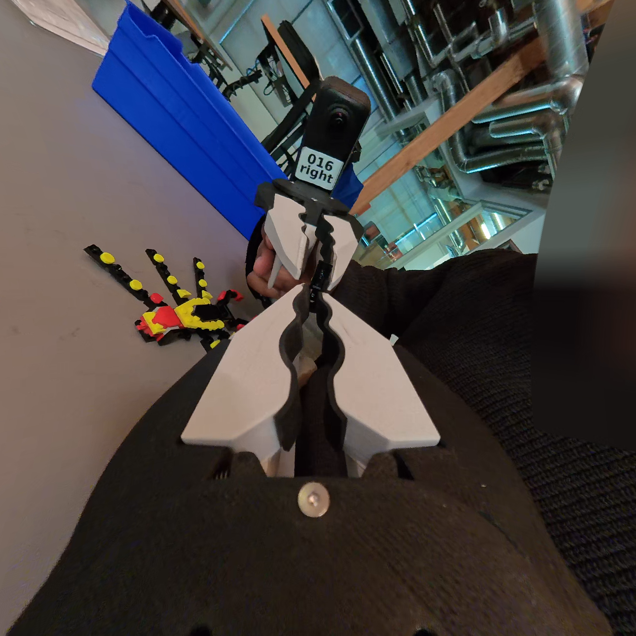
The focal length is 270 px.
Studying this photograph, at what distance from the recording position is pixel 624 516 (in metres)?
0.15

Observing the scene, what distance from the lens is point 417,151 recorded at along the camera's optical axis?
2551 mm

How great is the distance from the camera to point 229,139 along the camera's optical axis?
0.37 meters

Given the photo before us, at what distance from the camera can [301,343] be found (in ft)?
0.36

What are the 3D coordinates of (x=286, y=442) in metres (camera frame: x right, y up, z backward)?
(-0.009, -0.035, -0.076)

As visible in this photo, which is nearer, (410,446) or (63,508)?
(410,446)

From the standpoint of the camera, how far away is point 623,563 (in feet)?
0.45

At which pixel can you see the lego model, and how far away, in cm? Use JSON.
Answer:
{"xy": [185, 316], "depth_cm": 20.6}

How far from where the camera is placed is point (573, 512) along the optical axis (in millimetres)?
156

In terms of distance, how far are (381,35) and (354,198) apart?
3739mm

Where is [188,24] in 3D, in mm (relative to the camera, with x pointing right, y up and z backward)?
(-1273, 2879, -2619)

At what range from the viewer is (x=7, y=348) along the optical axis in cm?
12.6

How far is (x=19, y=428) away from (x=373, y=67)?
22.051 ft

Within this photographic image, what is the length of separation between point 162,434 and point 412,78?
5.74 m

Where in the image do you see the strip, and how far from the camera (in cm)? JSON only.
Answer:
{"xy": [319, 277], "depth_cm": 14.7}

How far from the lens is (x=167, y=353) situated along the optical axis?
0.20 meters

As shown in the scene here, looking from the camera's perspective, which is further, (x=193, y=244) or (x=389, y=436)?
(x=193, y=244)

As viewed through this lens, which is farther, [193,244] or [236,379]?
[193,244]

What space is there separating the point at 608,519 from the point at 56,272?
0.35 m
